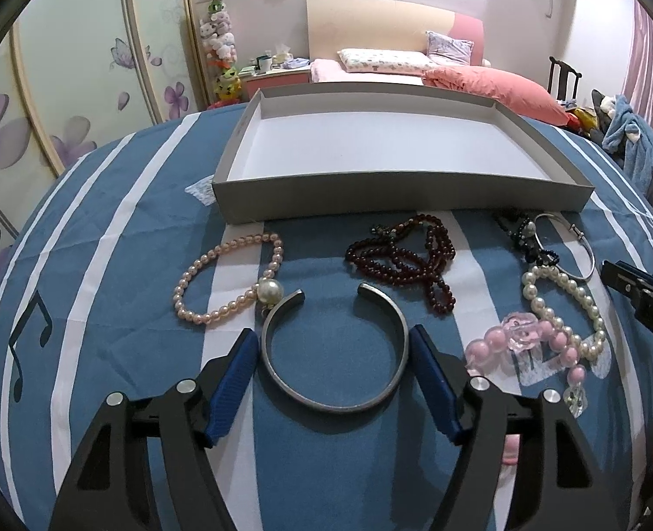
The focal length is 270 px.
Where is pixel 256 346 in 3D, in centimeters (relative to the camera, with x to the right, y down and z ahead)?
(-3.2, 3.7, 11.6)

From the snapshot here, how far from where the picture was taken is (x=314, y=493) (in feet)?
0.265

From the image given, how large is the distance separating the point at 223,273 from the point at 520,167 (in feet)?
0.956

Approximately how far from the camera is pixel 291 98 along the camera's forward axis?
0.273 m

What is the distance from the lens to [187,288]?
0.143 meters

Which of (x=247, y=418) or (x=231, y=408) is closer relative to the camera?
(x=231, y=408)

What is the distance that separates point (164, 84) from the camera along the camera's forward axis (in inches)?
43.37

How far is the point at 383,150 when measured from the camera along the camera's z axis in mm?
220

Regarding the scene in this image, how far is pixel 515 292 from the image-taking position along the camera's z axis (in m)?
0.132

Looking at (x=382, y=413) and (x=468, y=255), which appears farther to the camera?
(x=468, y=255)

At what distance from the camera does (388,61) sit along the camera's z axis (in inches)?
52.30

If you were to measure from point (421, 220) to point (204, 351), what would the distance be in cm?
14.8

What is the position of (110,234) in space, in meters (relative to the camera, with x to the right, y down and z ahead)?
(-0.188, -0.027, 0.176)

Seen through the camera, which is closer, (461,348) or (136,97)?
(461,348)

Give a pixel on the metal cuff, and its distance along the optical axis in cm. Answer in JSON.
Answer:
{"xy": [334, 355], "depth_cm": 11.9}

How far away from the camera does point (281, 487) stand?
82 mm
